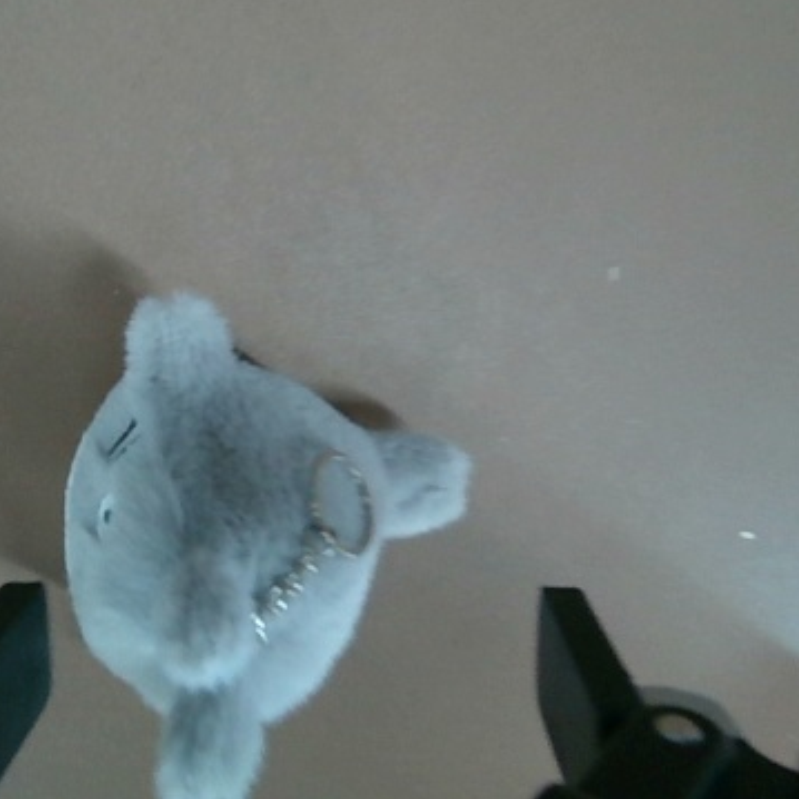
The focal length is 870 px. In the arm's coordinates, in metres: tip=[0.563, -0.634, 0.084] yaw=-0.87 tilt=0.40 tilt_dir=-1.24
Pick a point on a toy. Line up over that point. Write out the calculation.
Toy: pixel (219, 537)
Going straight down, the gripper lands at: (262, 583)
Offset right in the image ~ -0.008 m
Offset up in the image ~ 0.009 m
Image right, in the arm's axes = (cos(yaw), sin(yaw)) = (cos(-0.87), sin(-0.87)) = (0.645, -0.764)
Image up, in the arm's axes = (-sin(yaw), cos(yaw)) = (0.764, 0.645)
Move = offset right * image right + offset up * image up = -0.008 * (0.645, -0.764) + 0.009 * (0.764, 0.645) = (0.002, 0.012) m
New position = tip + move = (0.563, -0.634) + (0.002, 0.012) = (0.565, -0.622) m
Distance to move = sqrt(0.002**2 + 0.012**2) = 0.012 m
Already lined up (within 0.02 m)? 0.012 < 0.02, so yes
